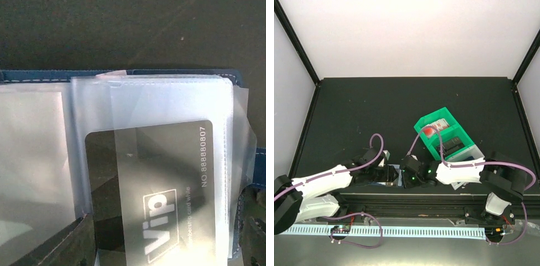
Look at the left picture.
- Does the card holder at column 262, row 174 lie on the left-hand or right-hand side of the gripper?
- The card holder at column 262, row 174? right.
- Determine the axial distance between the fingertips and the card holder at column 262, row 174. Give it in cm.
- The card holder at column 262, row 174 is 3.8 centimetres ahead.
